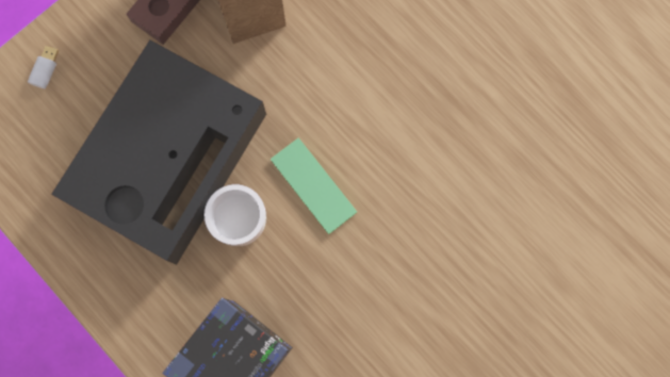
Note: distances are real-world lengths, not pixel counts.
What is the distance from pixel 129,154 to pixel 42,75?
around 12.7 cm
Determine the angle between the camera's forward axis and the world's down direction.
around 10 deg
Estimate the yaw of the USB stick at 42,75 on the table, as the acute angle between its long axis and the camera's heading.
around 17 deg
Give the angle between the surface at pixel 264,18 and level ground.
around 90 deg
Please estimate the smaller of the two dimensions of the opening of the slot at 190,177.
around 2.1 cm
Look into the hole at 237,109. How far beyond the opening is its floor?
around 0.4 cm
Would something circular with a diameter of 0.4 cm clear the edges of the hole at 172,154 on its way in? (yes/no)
yes
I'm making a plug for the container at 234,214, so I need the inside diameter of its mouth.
around 4.3 cm
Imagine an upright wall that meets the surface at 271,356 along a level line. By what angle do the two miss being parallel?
around 90 deg
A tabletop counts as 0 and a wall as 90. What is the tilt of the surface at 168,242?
around 1 deg
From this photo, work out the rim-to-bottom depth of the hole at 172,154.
around 1.3 cm
